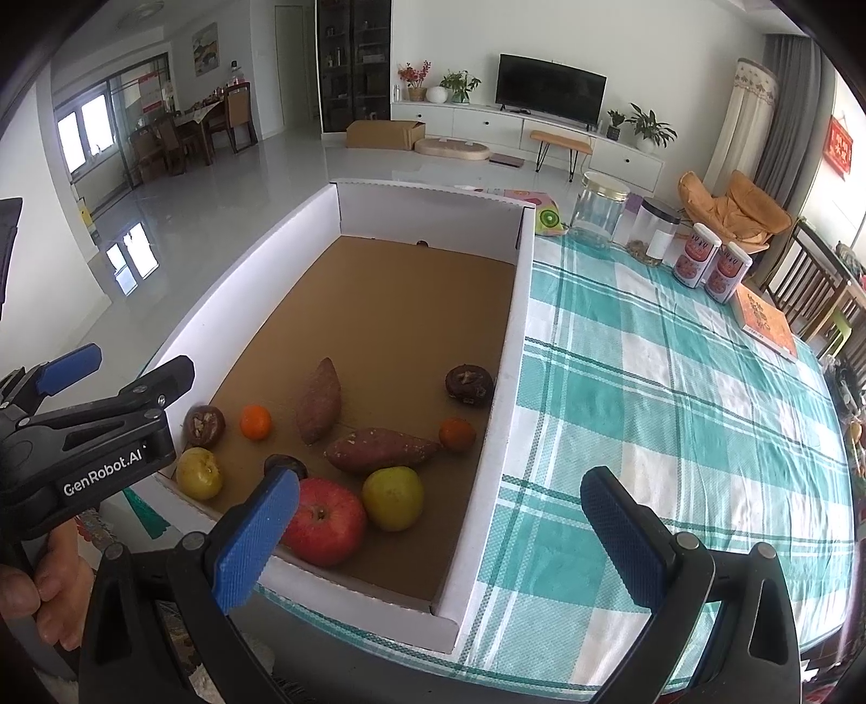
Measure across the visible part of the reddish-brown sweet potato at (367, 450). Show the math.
Physical size ≈ 8.8 cm
Opposite edges: (325, 458), (429, 440)
Size in the image = √((429 - 325)² + (458 - 440)²) = 106 px
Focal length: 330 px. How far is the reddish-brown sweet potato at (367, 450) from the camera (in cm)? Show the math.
Depth = focal length · physical size / size in the image = 330 · 8.8 / 106 = 27.4 cm
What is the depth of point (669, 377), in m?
0.37
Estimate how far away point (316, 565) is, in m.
0.20
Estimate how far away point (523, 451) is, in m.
0.30
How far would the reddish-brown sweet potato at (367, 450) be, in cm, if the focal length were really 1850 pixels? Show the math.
Depth = focal length · physical size / size in the image = 1850 · 8.8 / 106 = 153.6 cm
